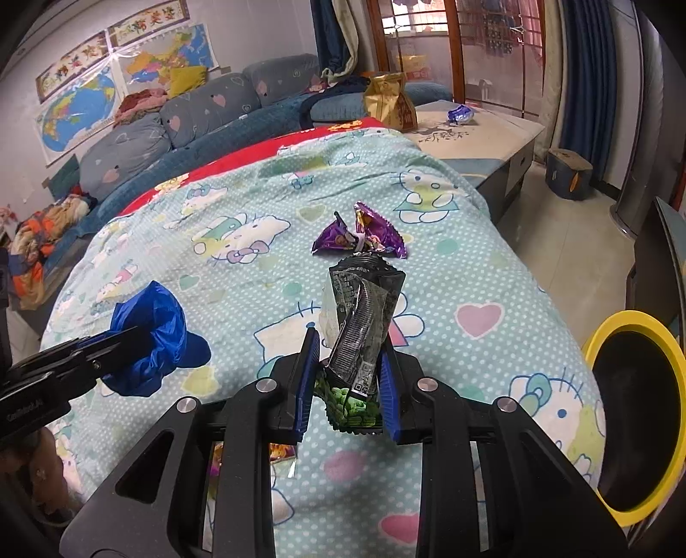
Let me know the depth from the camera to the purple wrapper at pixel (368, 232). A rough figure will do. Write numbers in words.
Twenty-four centimetres.
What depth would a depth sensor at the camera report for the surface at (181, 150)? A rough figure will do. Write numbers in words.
One hundred sixty-three centimetres.
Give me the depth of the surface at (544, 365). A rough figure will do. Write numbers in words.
Thirteen centimetres.
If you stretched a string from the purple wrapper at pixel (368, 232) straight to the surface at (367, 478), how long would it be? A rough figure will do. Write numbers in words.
Nineteen centimetres.
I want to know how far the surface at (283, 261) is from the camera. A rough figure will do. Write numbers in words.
Twenty-six centimetres.
